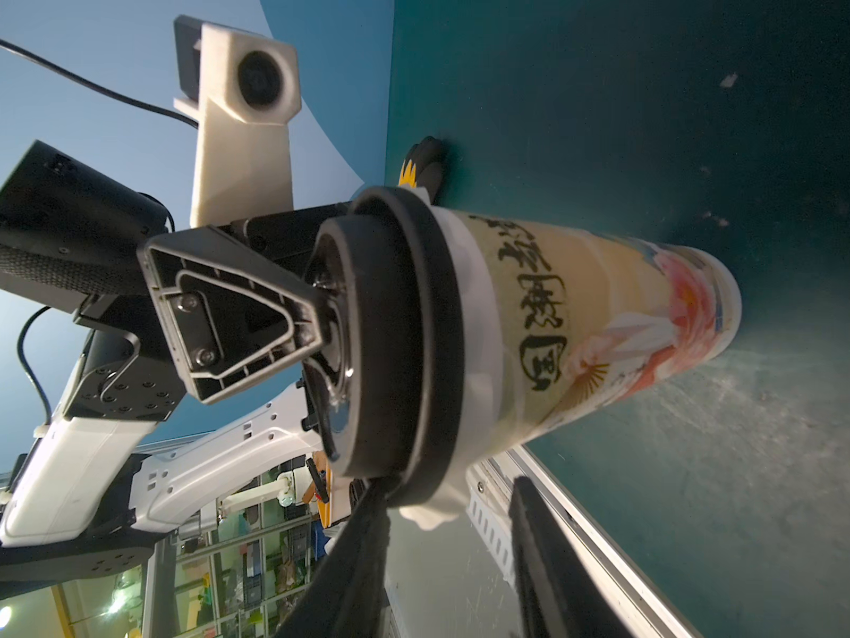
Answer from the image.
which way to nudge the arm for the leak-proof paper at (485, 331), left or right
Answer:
right
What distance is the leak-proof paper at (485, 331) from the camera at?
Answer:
8.8 centimetres
